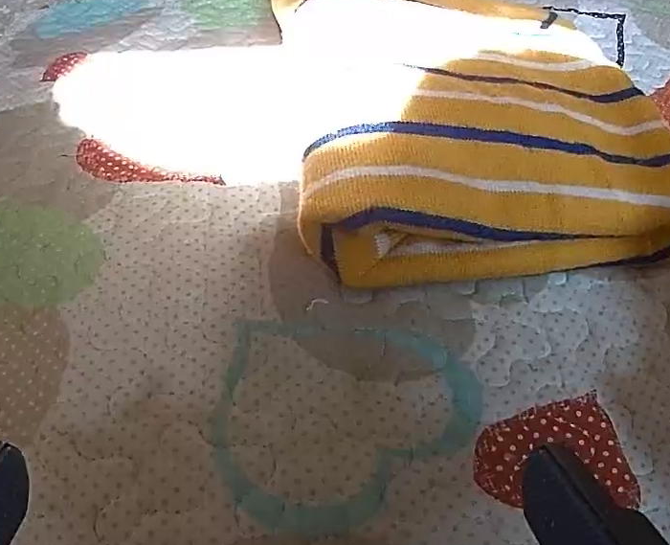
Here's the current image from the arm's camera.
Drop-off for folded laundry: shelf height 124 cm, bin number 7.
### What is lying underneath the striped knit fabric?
A quilted cover with a printed pattern is underneath the striped fabric.

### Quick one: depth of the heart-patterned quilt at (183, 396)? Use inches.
7.8

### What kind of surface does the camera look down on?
It looks down on a soft, quilted bedspread or blanket printed with dots and colorful shapes.

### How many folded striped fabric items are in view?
Just one.

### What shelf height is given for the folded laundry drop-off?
The shelf height given is 124 cm.

